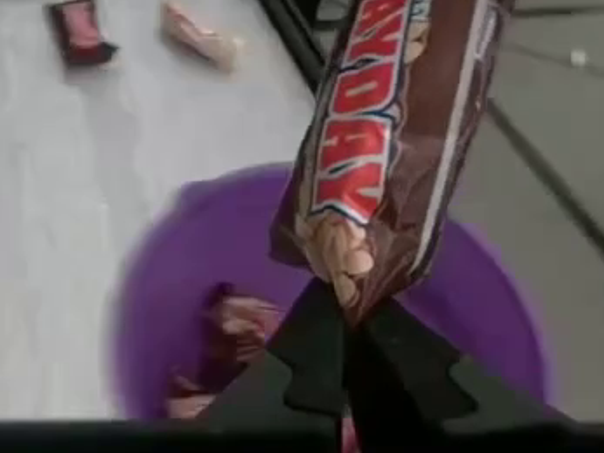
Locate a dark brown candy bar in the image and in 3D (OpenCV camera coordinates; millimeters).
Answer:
(389, 96), at (15, -23, 99)

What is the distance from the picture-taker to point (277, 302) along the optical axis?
0.870 feet

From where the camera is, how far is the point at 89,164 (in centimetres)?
35.7

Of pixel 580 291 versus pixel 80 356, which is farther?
pixel 580 291

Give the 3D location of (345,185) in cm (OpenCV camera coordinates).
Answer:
(0.7, -0.7, 9.6)

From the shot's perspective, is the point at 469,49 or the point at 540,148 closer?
the point at 469,49

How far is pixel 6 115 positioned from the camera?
368 mm

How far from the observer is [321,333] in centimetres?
8.1

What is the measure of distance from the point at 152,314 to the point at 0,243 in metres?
0.158

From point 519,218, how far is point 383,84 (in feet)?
5.304

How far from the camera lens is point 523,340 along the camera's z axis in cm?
20.5

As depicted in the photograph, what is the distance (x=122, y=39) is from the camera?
0.438 m

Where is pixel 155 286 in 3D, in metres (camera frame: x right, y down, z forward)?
(-0.053, 0.021, 0.204)

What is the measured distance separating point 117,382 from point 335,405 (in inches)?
4.70

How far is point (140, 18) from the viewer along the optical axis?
1.504ft

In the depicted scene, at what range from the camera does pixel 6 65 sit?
15.62 inches

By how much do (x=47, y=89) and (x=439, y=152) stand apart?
36.7 centimetres

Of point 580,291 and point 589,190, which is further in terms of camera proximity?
point 589,190
